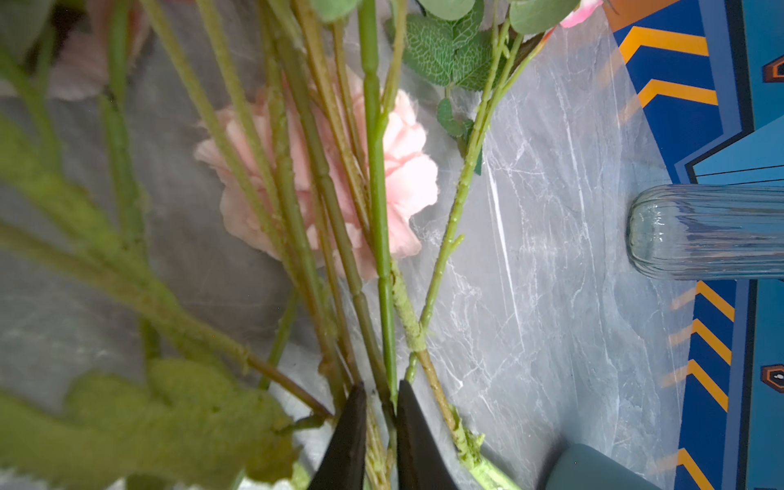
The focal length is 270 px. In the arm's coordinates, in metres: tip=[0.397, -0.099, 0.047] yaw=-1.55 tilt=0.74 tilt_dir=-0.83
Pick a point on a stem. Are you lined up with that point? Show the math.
Stem: at (379, 210)
Where the gripper would land if lowered straight down: (379, 398)
Offset right in the picture ~ -0.005 m
Offset up in the picture ~ 0.059 m
Picture right, in the arm's axes = (cos(yaw), sin(yaw)) = (cos(-1.55), sin(-1.55)) = (0.021, -1.000)
Picture up, in the arm's axes = (-sin(yaw), cos(yaw)) = (1.000, 0.021)
Move = offset right * picture right + offset up * picture up = -0.005 * (0.021, -1.000) + 0.059 * (1.000, 0.021) = (0.059, 0.006) m
New position = tip + move = (0.397, -0.099) + (0.059, 0.006) = (0.456, -0.093) m
Distance to move = sqrt(0.059**2 + 0.006**2) = 0.059 m
Lined up (within 0.02 m)? 0.059 >= 0.02, so no
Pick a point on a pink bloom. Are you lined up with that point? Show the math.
Pink bloom: at (412, 191)
Where the gripper would land if lowered straight down: (379, 398)
Offset right in the picture ~ 0.010 m
Offset up in the picture ~ 0.066 m
Picture right, in the arm's axes = (cos(yaw), sin(yaw)) = (cos(-1.55), sin(-1.55)) = (0.021, -1.000)
Picture up, in the arm's axes = (-sin(yaw), cos(yaw)) = (1.000, 0.021)
Move = offset right * picture right + offset up * picture up = 0.010 * (0.021, -1.000) + 0.066 * (1.000, 0.021) = (0.066, -0.009) m
New position = tip + move = (0.397, -0.099) + (0.066, -0.009) = (0.463, -0.108) m
Distance to move = sqrt(0.066**2 + (-0.009)**2) = 0.067 m
Lined up (within 0.02 m)? 0.067 >= 0.02, so no
